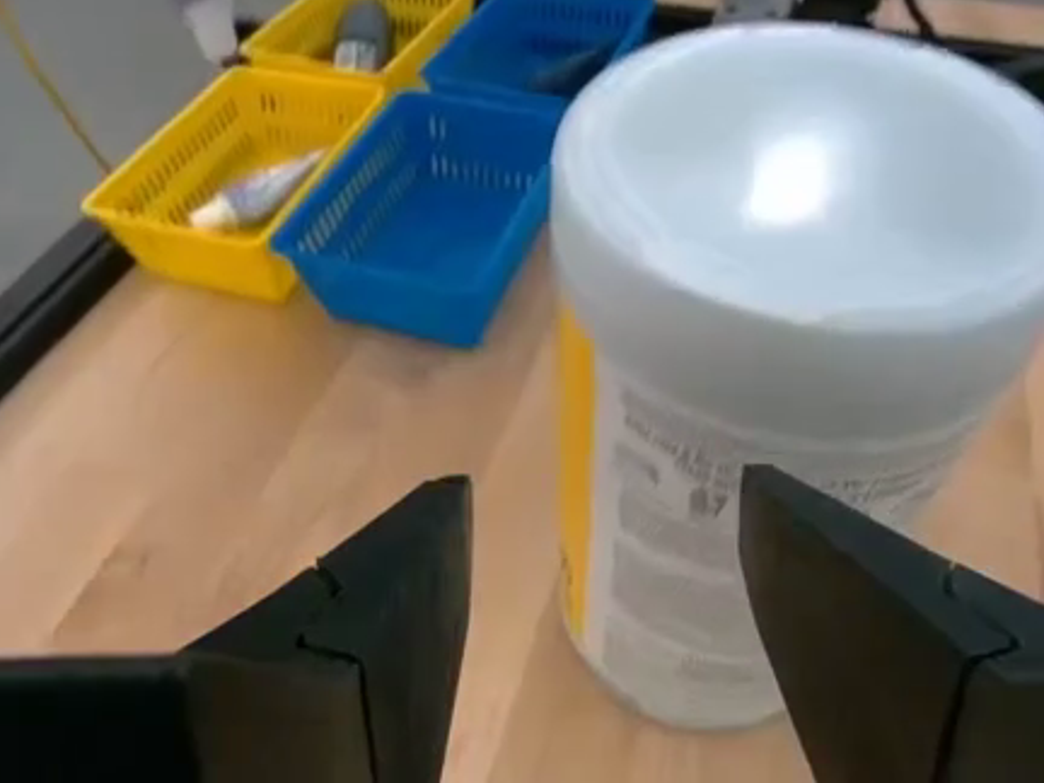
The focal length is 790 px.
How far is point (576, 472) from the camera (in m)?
0.208
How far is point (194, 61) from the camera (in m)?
2.305
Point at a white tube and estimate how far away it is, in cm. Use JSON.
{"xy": [254, 194], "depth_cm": 47.0}
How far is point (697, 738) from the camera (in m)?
0.278
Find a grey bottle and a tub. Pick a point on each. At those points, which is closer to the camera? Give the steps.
Grey bottle: at (358, 22), depth ≈ 55.4 cm
Tub: at (813, 327), depth ≈ 12.6 cm
Compare the depths: 12.6 < 55.4
Closer: tub
